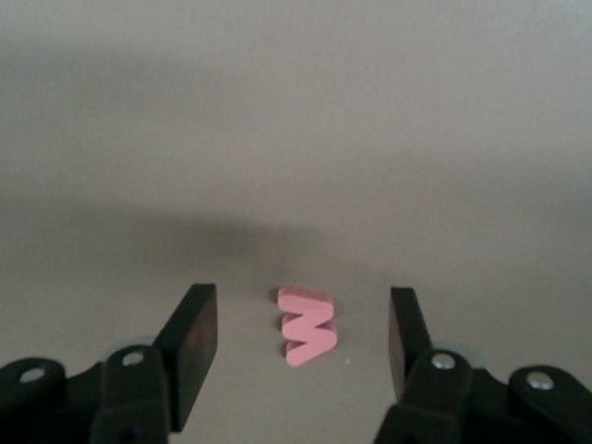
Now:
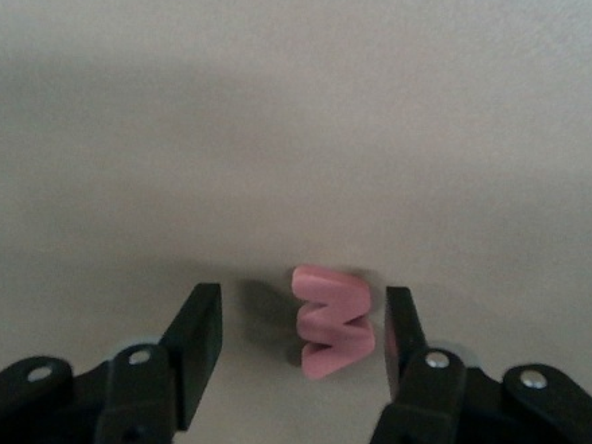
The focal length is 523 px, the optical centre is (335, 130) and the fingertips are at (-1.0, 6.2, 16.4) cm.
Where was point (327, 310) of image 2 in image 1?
[303, 317]
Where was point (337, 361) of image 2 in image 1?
[310, 353]
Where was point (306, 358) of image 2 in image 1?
[288, 353]
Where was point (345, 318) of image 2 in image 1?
[316, 323]
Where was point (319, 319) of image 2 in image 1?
[297, 324]
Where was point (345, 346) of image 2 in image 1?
[316, 342]
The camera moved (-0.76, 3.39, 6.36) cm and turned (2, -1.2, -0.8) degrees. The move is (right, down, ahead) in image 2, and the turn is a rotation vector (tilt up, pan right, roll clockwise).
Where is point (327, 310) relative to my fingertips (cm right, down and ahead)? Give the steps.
In image 1: (303, 317)
Lens distortion: small
Corrected for the turn = (303, 317) rotated by (-2, 1.2, 0.8) degrees = (311, 337)
Parallax in y = 337 - 310 = 27 px
Pixels from centre = 337 - 130 = 207 px
Depth = (focal length * move down - pixels from centre * move ahead) / parallax = (523 * 3.39 - 207 * 6.36) / 27 = (1772.97 - 1316.52) / 27 = 456.45 / 27 = 16.9 cm
Right of the camera = (x - centre x) * depth / focal length = (327 - 335) * 16.9 / 523 = -0.3 cm
Down from the camera = (y - centre y) * depth / focal length = (310 - 130) * 16.9 / 523 = 5.8 cm
Offset = (right, down, depth) - fingertips = (-0.3, 5.8, 16.9) - (-1.0, 6.2, 16.4) = (0.7, -0.4, 0.5) cm
Between the fingers? yes
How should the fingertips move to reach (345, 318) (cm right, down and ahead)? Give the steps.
In image 1: (316, 323)
Lens distortion: small
Corrected for the turn = (316, 323) rotated by (-2, 1.2, 0.8) degrees = (324, 344)
Parallax in y = 344 - 318 = 26 px
Pixels from centre = 344 - 130 = 214 px
Depth = (focal length * move down - pixels from centre * move ahead) / parallax = (523 * 3.39 - 214 * 6.36) / 26 = (1772.97 - 1361.04) / 26 = 411.93 / 26 = 15.8 cm
Right of the camera = (x - centre x) * depth / focal length = (345 - 335) * 15.8 / 523 = 0.3 cm
Down from the camera = (y - centre y) * depth / focal length = (318 - 130) * 15.8 / 523 = 5.7 cm
Offset = (right, down, depth) - fingertips = (0.3, 5.7, 15.8) - (-1.0, 6.2, 16.4) = (1.3, -0.5, -0.6) cm
Between the fingers? yes
